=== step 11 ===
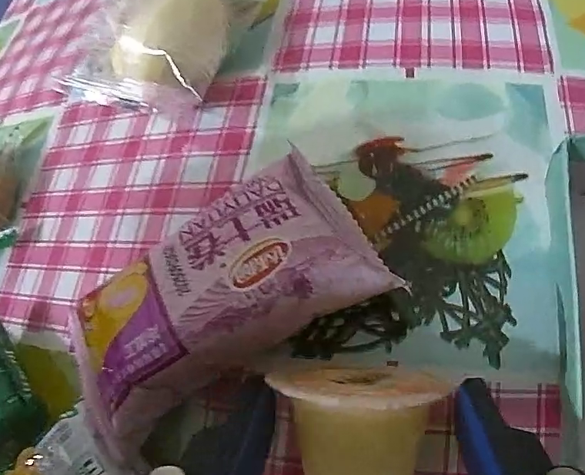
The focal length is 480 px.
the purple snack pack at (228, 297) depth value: 12.2 cm
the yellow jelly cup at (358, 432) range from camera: 9.9 cm
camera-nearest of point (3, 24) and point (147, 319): point (147, 319)
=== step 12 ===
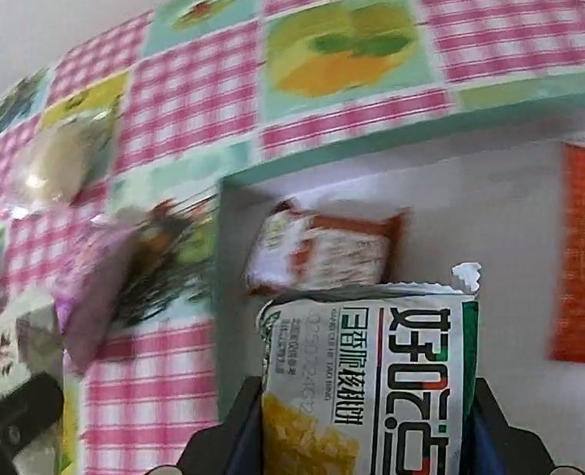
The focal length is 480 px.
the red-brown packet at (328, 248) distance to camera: 22.1 cm
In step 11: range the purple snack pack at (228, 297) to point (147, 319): 2.4 cm
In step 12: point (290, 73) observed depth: 32.1 cm
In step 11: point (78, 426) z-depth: 13.2 cm
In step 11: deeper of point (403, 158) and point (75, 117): point (75, 117)
